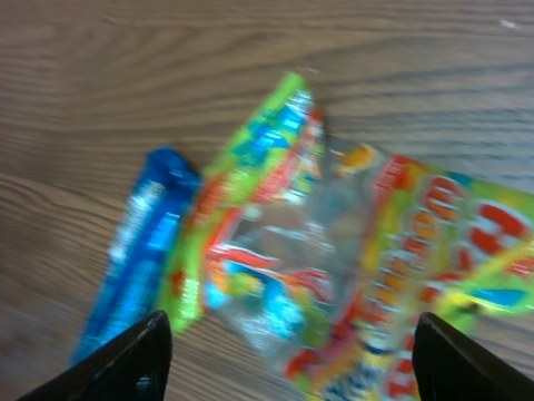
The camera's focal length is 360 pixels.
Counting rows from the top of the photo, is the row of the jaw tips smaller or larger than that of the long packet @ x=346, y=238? The row number is larger for the jaw tips.
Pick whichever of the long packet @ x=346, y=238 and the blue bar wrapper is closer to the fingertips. Should be the long packet.
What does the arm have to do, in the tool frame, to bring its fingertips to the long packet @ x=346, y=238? You'd move 2.8 cm to the right, 2.5 cm down and 8.9 cm forward.
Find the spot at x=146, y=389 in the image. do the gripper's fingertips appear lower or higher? The gripper's fingertips are higher in the image.
